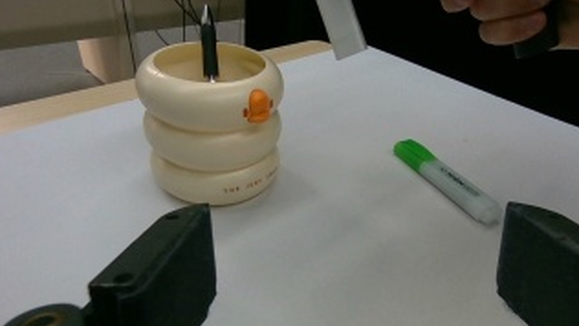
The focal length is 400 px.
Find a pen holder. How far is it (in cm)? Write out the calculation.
Pixel: (211, 119)
Edges: (143, 123), (281, 123)
Span in the image = 281 - 143 = 138 px
Physical span ~ 9.7 cm
Distance = focal length * physical span / span in the image = 400 * 9.7 / 138 = 28.1 cm
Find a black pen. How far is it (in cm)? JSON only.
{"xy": [206, 26], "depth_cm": 29.3}
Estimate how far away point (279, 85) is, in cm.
28.5
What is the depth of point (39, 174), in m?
0.315
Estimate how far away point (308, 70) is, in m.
0.555
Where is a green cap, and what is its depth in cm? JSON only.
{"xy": [411, 151], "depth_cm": 38.4}
